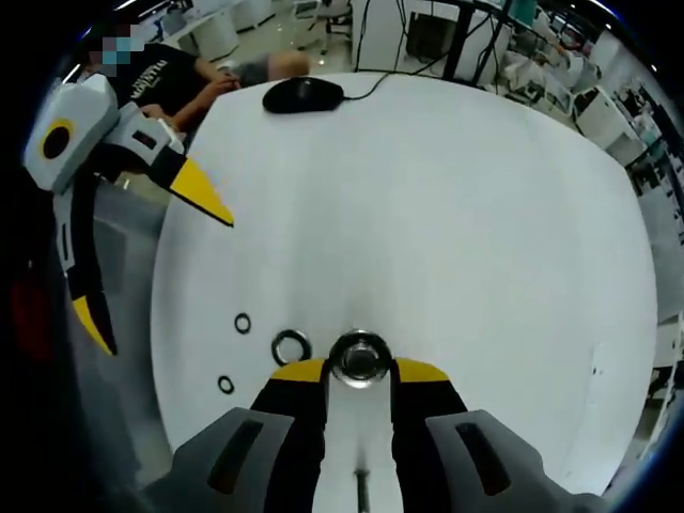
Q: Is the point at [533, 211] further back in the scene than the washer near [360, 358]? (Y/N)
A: Y
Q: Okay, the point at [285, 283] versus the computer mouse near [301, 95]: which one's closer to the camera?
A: the point at [285, 283]
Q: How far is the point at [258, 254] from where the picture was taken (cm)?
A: 19.7 cm
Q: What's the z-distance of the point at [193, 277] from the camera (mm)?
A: 193 mm
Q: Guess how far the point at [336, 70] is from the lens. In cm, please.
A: 135.2 cm
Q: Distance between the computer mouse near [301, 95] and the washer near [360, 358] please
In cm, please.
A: 29.3 cm
